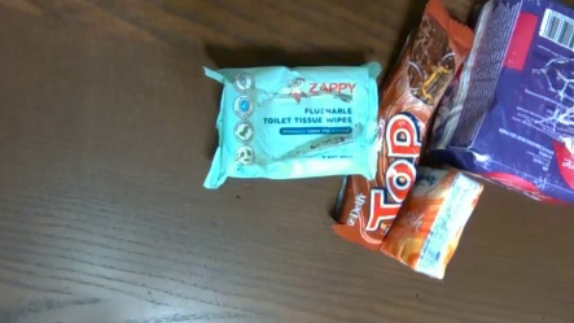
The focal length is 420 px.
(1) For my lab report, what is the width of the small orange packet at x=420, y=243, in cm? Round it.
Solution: around 4 centimeters
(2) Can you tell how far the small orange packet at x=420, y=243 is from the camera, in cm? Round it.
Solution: around 29 centimeters
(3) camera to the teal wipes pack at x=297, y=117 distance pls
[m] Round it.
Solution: around 0.27 meters
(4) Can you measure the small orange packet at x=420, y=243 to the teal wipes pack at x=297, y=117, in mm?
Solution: around 119 millimeters
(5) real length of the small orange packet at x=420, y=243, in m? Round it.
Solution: around 0.07 meters
